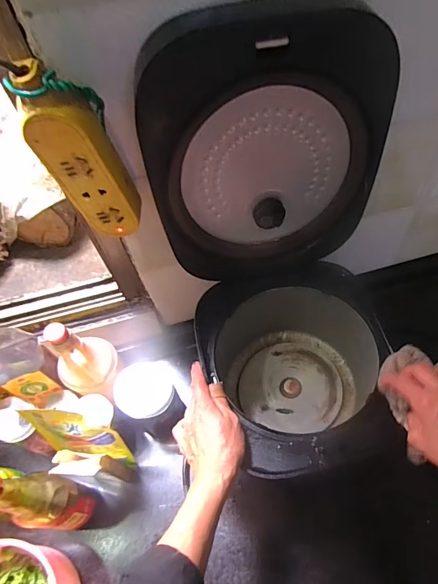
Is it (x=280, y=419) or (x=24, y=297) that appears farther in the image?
(x=24, y=297)

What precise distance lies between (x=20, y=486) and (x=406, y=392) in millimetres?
458

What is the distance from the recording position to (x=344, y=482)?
53.7 cm

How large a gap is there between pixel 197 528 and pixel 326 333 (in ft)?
2.282

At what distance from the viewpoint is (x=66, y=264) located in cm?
73.4

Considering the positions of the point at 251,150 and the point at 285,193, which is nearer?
the point at 251,150

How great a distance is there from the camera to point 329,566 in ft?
1.579

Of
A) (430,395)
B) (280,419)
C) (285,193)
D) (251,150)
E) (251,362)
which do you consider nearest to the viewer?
(430,395)

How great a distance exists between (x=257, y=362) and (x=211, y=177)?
0.309 metres

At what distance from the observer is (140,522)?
0.558 metres

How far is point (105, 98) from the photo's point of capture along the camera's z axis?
401 millimetres

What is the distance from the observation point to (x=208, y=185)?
0.467 meters

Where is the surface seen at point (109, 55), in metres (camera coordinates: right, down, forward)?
(-0.084, -0.184, 0.377)

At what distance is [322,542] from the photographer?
49.4 centimetres

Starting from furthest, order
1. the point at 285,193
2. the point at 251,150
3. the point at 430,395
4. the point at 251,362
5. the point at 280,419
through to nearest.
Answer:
the point at 251,362, the point at 280,419, the point at 285,193, the point at 251,150, the point at 430,395

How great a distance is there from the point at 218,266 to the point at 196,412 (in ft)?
0.648

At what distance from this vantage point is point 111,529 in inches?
22.16

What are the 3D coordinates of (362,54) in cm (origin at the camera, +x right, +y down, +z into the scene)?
(13.3, -20.5, 38.2)

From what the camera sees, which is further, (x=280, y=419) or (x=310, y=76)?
(x=280, y=419)

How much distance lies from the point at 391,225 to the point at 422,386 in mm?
343

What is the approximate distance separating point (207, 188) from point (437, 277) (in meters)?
0.568

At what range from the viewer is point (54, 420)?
52.3 centimetres

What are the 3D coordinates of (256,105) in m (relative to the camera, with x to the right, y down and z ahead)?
(0.040, -0.168, 0.407)
